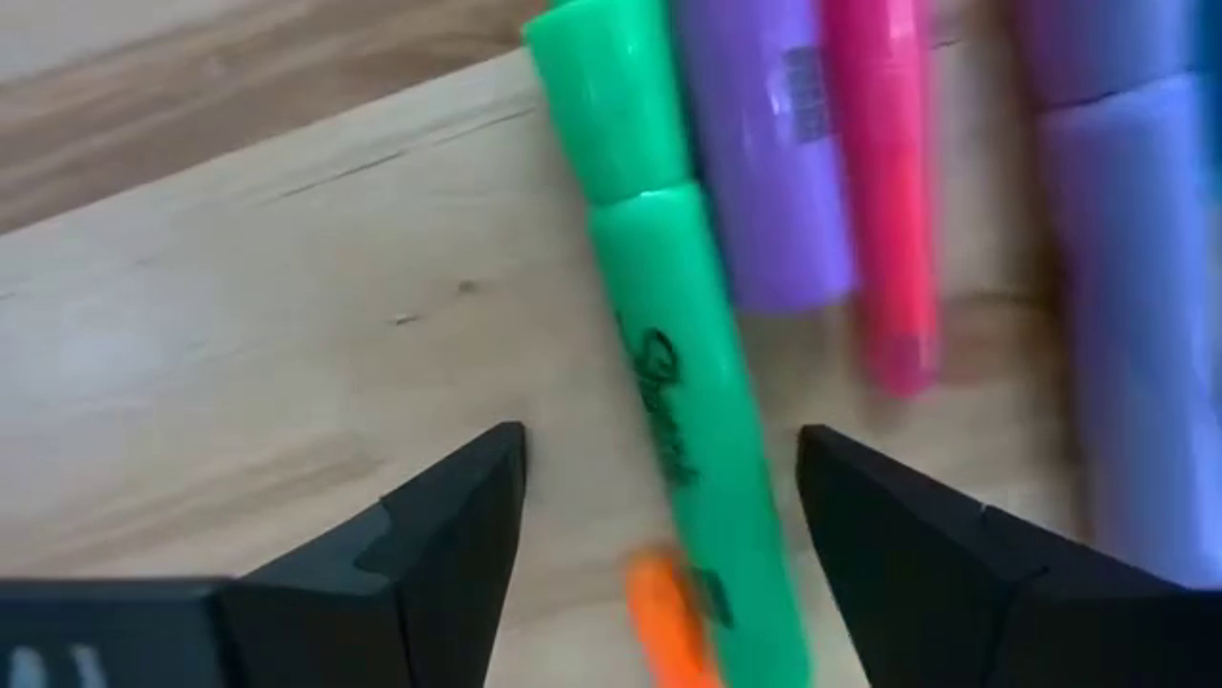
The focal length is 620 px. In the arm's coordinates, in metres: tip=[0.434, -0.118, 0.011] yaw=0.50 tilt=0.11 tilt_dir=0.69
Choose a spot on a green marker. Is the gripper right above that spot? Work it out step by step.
Green marker: pixel (657, 327)
Where the gripper would land: (673, 458)
Offset right in the image ≈ -0.005 m
Offset up in the image ≈ 0.028 m
Image right, in the arm's axes = (cos(yaw), sin(yaw)) = (cos(0.50), sin(0.50)) = (0.878, 0.479)
Image up, in the arm's axes = (-sin(yaw), cos(yaw)) = (-0.479, 0.878)
Move = offset right × image right + offset up × image up = -0.005 × (0.878, 0.479) + 0.028 × (-0.479, 0.878) = (-0.018, 0.022) m
New position = tip + move = (0.434, -0.118) + (-0.018, 0.022) = (0.416, -0.096) m
Distance to move = √((-0.018)² + 0.022²) = 0.028 m
Lined up (within 0.02 m)? 0.028 ≥ 0.02, so no
